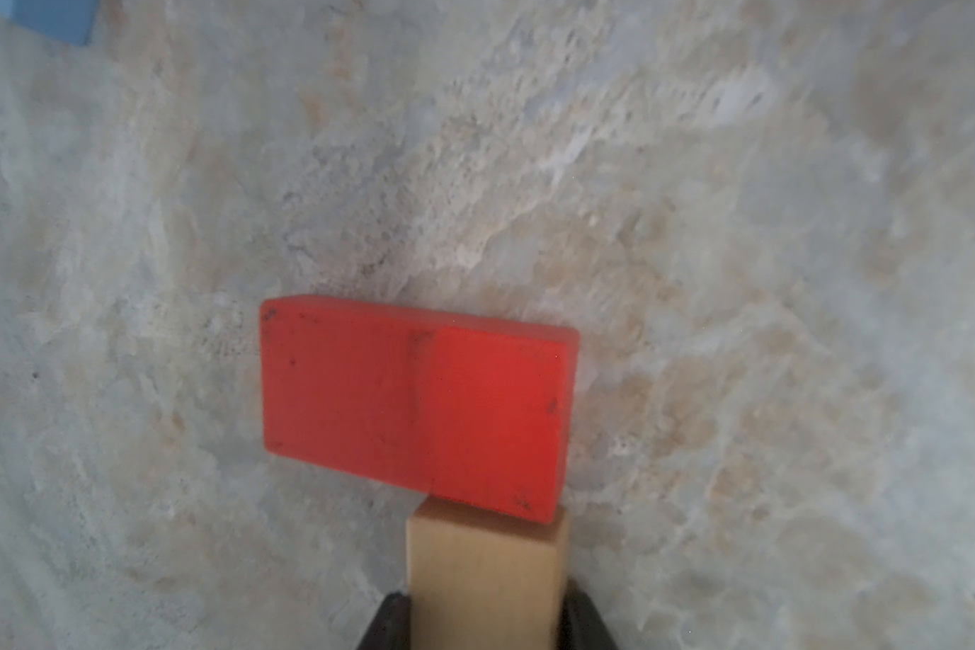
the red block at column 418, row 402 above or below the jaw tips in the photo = above
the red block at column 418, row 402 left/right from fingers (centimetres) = left: 1.3
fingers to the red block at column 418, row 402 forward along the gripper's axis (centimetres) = 0.8
